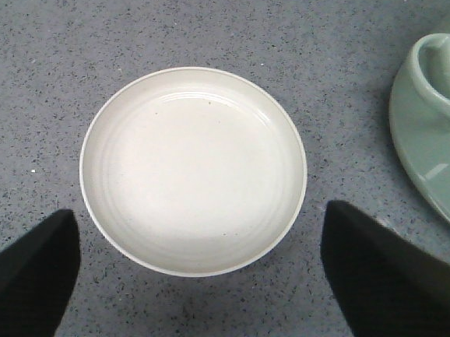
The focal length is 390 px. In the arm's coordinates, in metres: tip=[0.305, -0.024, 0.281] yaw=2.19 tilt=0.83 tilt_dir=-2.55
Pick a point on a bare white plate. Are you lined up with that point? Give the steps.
Bare white plate: at (194, 167)
Going straight down, the gripper lands at: (185, 286)
Offset right in the image ≈ 0.006 m
Offset up in the image ≈ 0.098 m
Image right, in the arm's axes = (cos(yaw), sin(yaw)) = (cos(2.19), sin(2.19)) = (-0.580, 0.814)
Image up, in the arm's axes = (-sin(yaw), cos(yaw)) = (-0.814, -0.580)
Move = offset right × image right + offset up × image up = 0.006 × (-0.580, 0.814) + 0.098 × (-0.814, -0.580) = (-0.083, -0.052) m
Target = tip + move = (0.305, -0.024) + (-0.083, -0.052) = (0.222, -0.076) m
Length of the move = √((-0.083)² + (-0.052)²) = 0.098 m
Lined up (within 0.02 m)? 0.098 ≥ 0.02, so no
